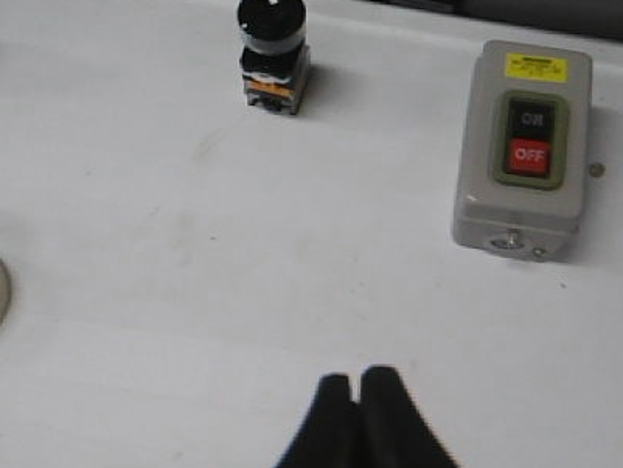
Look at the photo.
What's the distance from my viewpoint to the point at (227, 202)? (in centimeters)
40.7 centimeters
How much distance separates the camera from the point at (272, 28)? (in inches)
14.7 inches
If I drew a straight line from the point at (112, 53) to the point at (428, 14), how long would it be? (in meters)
0.187 meters
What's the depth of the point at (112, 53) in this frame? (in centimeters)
44.8 centimeters
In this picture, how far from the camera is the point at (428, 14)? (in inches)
18.1 inches
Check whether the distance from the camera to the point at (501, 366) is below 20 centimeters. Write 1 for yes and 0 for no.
0
